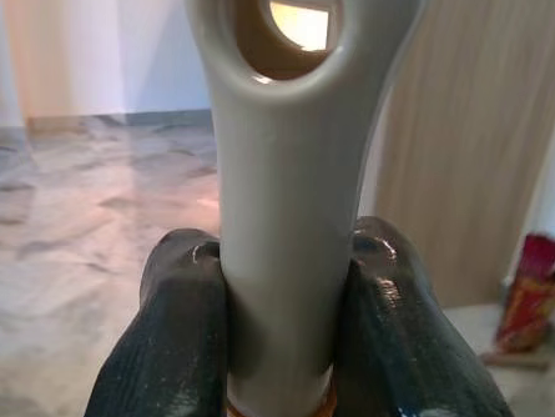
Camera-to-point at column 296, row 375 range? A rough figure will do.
~3 in

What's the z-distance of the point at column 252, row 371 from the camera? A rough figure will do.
~3 in

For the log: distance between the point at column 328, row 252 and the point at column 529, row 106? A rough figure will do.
~49 in

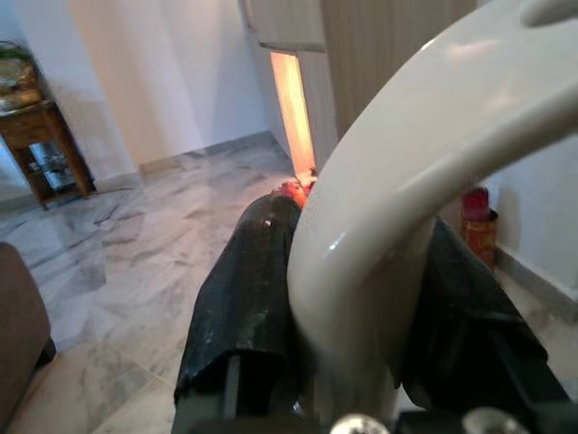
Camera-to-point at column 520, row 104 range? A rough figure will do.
~2 in

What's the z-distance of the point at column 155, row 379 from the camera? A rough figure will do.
~43 in

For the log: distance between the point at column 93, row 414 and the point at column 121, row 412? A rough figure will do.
~4 in

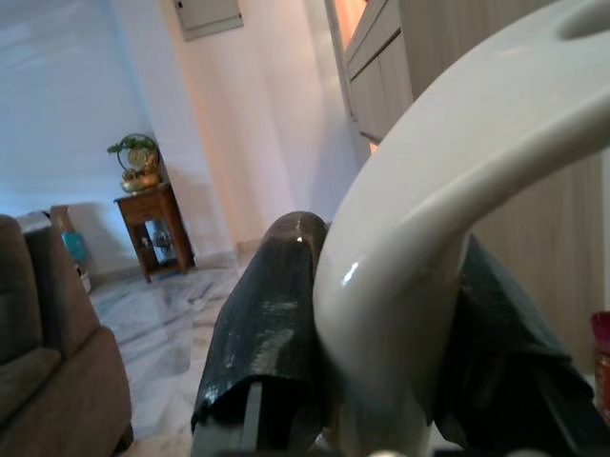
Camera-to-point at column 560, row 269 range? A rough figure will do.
~41 in

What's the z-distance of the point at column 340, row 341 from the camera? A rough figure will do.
~2 in

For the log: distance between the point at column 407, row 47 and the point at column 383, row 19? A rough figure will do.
~9 in

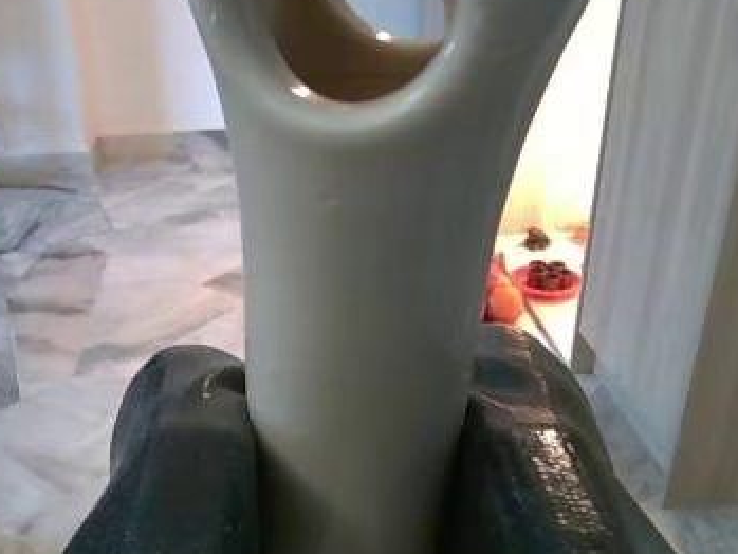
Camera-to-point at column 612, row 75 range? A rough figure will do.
~56 in

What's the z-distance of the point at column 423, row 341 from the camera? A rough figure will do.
~3 in

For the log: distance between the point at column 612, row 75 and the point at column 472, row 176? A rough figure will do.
~57 in

